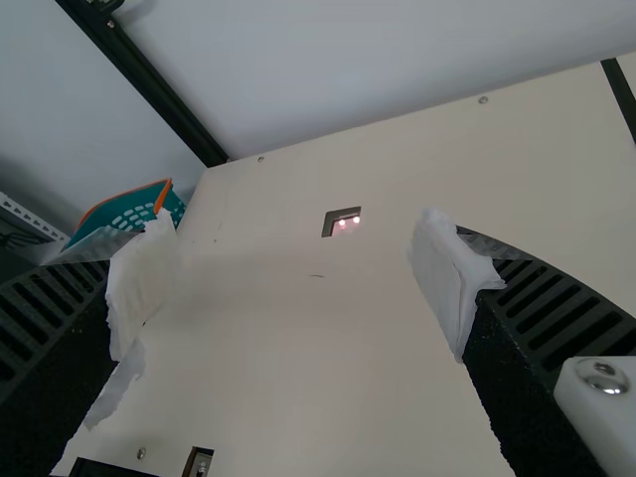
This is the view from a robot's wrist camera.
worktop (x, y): <328, 359>
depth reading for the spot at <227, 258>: 27 in
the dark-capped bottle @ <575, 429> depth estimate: not in this picture
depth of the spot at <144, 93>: 31 in
